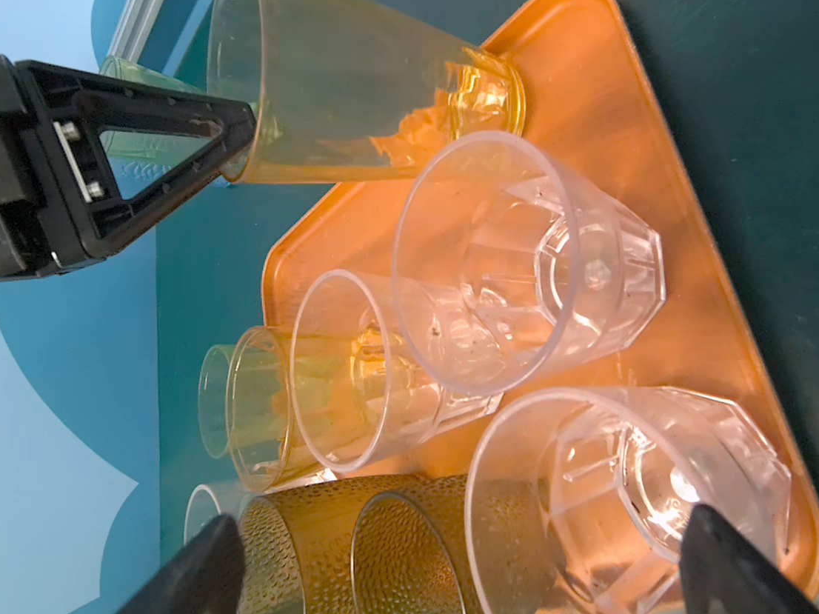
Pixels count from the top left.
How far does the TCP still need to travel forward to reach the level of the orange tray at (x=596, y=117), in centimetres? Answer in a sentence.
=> In the pointing direction, the distance still to close between the jaws and the orange tray at (x=596, y=117) is 18.4 cm.
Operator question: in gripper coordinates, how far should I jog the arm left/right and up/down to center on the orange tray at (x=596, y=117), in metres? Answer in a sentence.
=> Aligning the claw with the orange tray at (x=596, y=117) in gripper coordinates takes 0.075 m to the right and 0.033 m up.
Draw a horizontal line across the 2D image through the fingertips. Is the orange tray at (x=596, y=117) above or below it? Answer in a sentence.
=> The orange tray at (x=596, y=117) appears above the fingertips in the 2D image.
